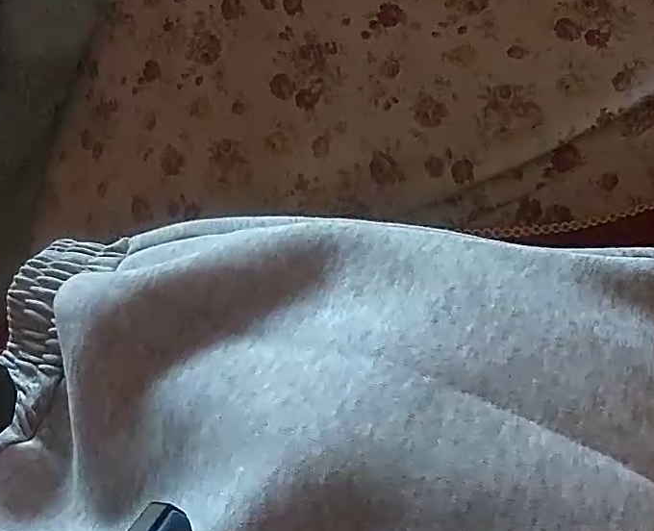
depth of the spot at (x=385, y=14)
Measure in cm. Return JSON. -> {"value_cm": 49.9}
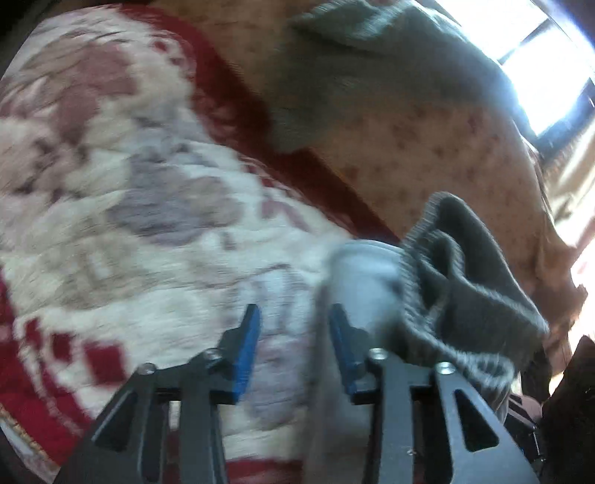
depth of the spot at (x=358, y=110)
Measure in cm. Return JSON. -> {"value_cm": 33.3}
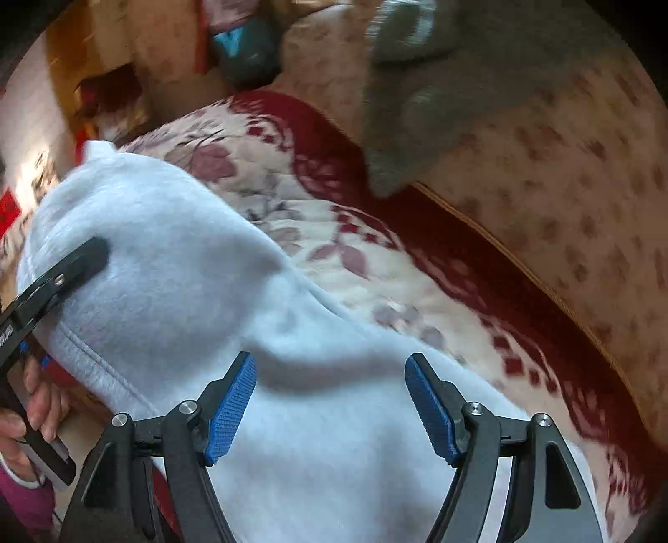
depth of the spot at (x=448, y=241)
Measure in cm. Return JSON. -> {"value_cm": 31.6}
